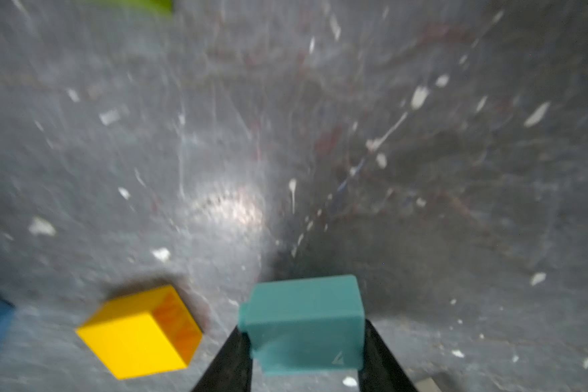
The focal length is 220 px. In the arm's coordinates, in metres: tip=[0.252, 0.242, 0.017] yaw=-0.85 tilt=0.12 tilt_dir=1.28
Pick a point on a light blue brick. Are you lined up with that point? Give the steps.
Light blue brick: pixel (305, 312)
Going straight down, the gripper lands at: (310, 328)
Error right in the image ≈ -0.001 m
Error up in the image ≈ 0.021 m
Image right, in the arm's axes = (cos(yaw), sin(yaw)) = (cos(-0.85), sin(-0.85)) = (0.660, -0.751)
Image up, in the arm's axes = (-sin(yaw), cos(yaw)) = (0.751, 0.660)
Move = error right * image right + error up * image up = -0.001 * (0.660, -0.751) + 0.021 * (0.751, 0.660) = (0.015, 0.015) m
Goal = tip + move = (0.252, 0.242) + (0.015, 0.015) = (0.267, 0.257) m
Distance to move = sqrt(0.015^2 + 0.015^2) = 0.021 m
Lined up (within 0.02 m)? 0.021 >= 0.02, so no
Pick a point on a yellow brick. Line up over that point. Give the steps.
Yellow brick: pixel (139, 330)
Going straight down, the gripper lands at: (310, 328)
Error right in the image ≈ -0.071 m
Error up in the image ≈ 0.001 m
Image right, in the arm's axes = (cos(yaw), sin(yaw)) = (cos(-0.85), sin(-0.85)) = (0.660, -0.751)
Image up, in the arm's axes = (-sin(yaw), cos(yaw)) = (0.751, 0.660)
Move = error right * image right + error up * image up = -0.071 * (0.660, -0.751) + 0.001 * (0.751, 0.660) = (-0.046, 0.054) m
Goal = tip + move = (0.252, 0.242) + (-0.046, 0.054) = (0.206, 0.296) m
Distance to move = sqrt((-0.046)^2 + 0.054^2) = 0.071 m
Lined up before the move (within 0.02 m)? 0.071 >= 0.02, so no
